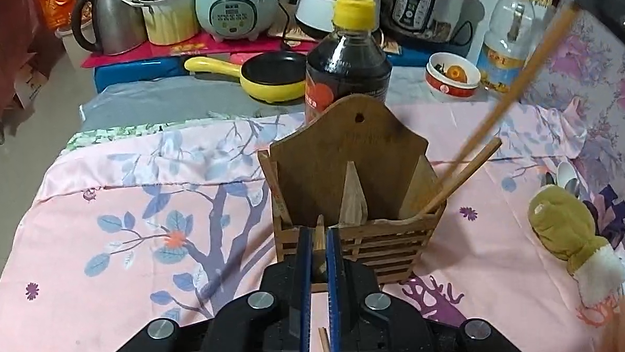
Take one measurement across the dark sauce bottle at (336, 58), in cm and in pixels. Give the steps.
Actual size ≈ 6.7 cm
Endpoints: (307, 58), (387, 58)
Size in pixels = 387 - 307 = 80 px
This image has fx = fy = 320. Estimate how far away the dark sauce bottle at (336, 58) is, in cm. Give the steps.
Depth = focal length * actual size / size in pixels = 320 * 6.7 / 80 = 26.8 cm
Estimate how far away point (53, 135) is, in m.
1.12
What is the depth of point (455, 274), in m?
0.34
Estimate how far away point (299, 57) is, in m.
0.65
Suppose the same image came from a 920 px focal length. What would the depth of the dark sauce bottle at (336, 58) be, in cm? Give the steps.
Depth = focal length * actual size / size in pixels = 920 * 6.7 / 80 = 77.0 cm
